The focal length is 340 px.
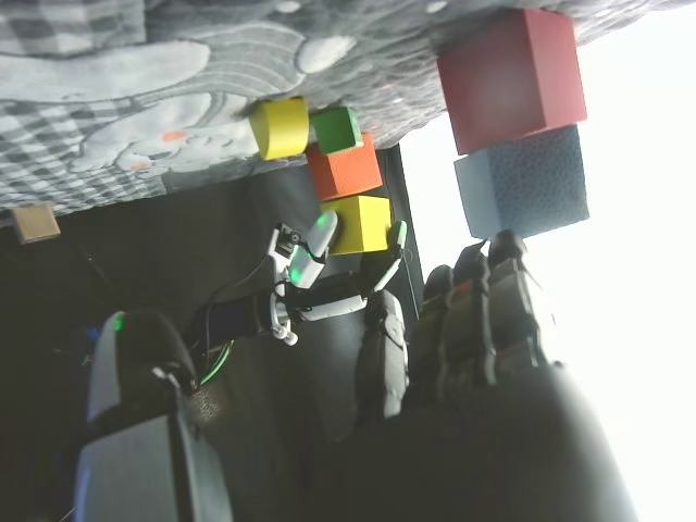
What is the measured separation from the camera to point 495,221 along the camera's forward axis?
21.0 cm
